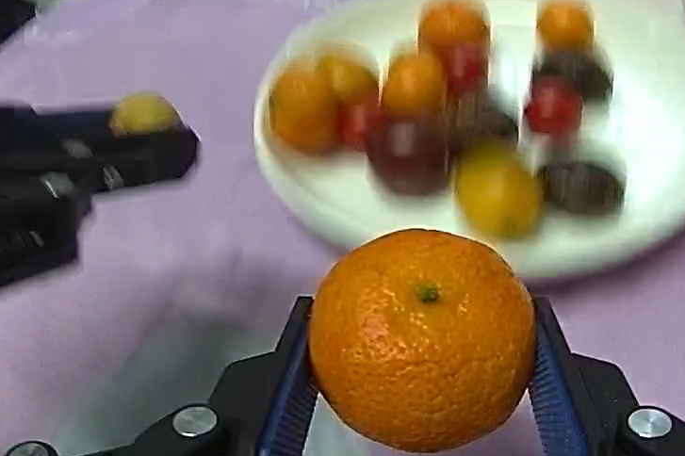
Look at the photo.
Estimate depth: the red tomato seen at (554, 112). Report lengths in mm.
Looks like 288 mm.
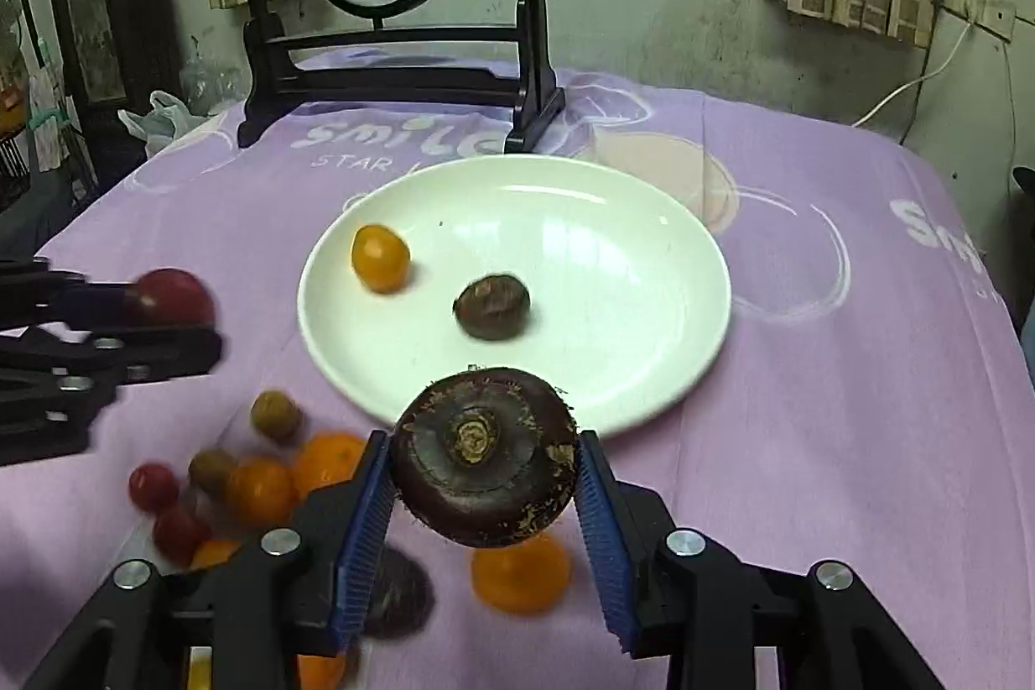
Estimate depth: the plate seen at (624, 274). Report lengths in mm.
Looks like 328 mm.
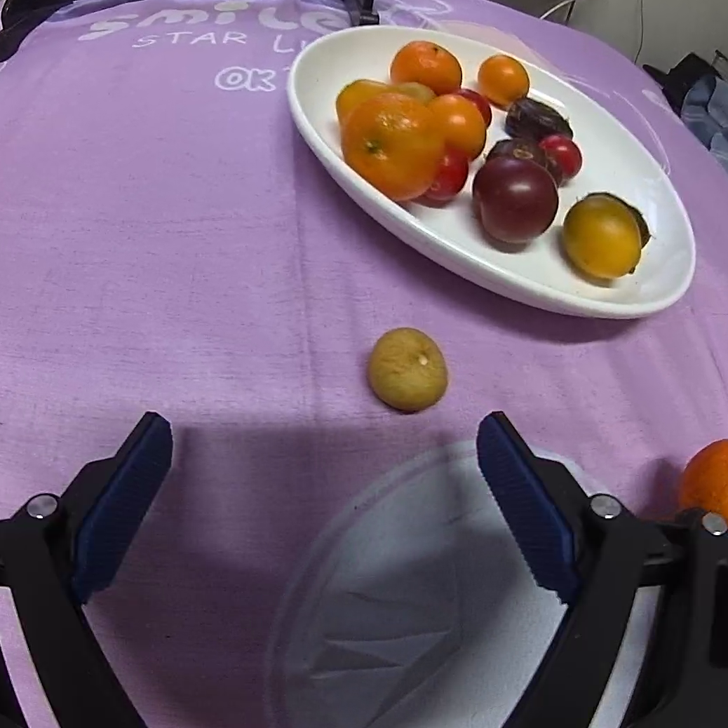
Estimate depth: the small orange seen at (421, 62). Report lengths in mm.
Looks like 226 mm.
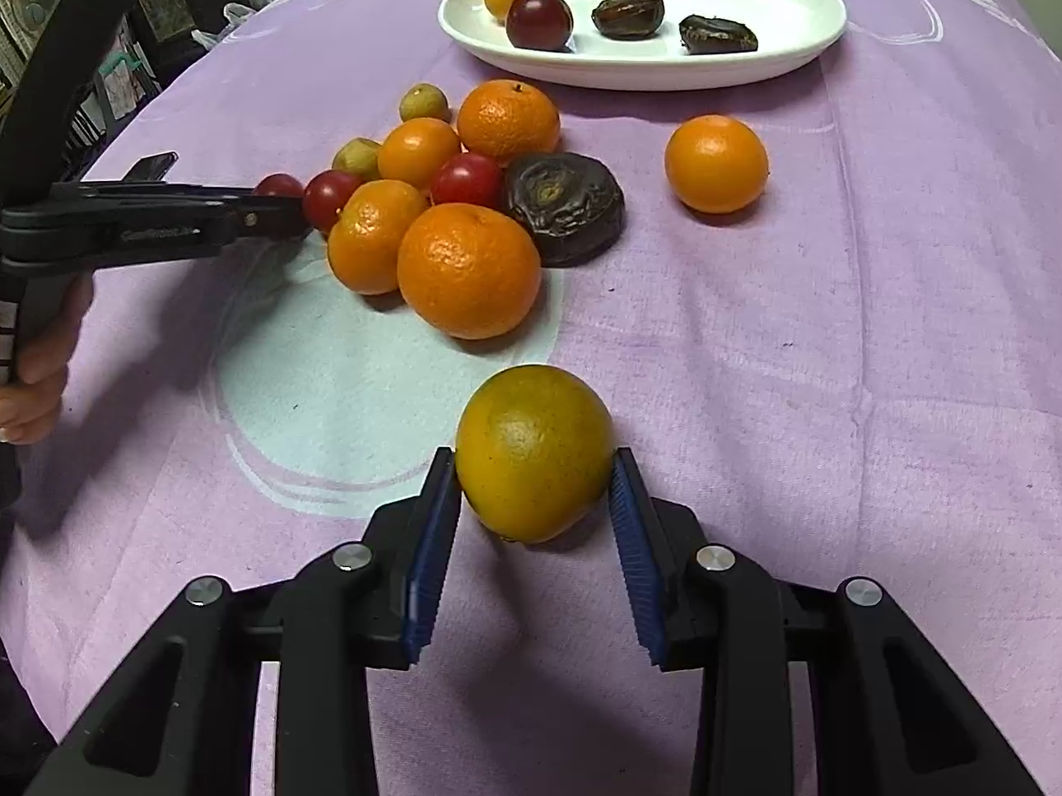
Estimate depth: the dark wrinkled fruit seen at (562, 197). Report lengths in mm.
Looks like 172 mm.
